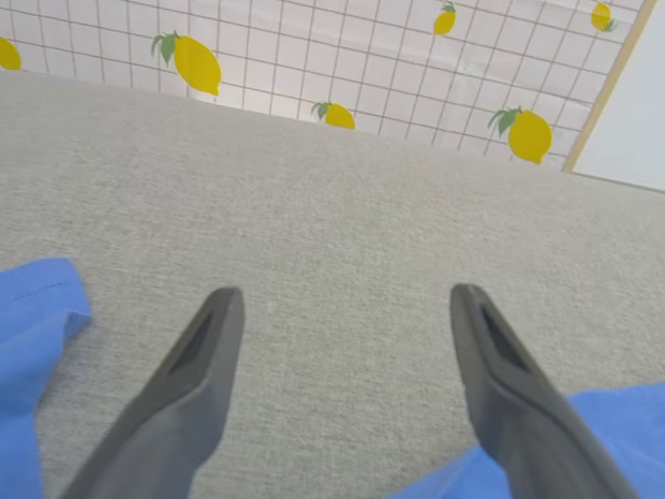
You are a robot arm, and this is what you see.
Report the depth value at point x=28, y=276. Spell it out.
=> two hundred sixteen millimetres
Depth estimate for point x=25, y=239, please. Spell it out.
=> two hundred forty-one millimetres
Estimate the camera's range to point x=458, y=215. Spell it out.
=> three hundred twenty-six millimetres
